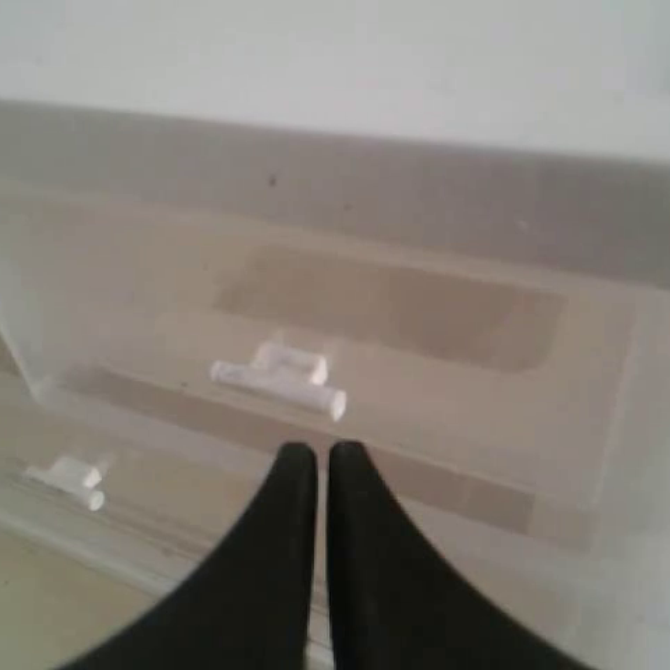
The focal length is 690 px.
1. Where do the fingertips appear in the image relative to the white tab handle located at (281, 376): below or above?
below
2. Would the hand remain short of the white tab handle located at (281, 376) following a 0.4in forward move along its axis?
yep
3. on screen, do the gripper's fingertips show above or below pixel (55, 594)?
above
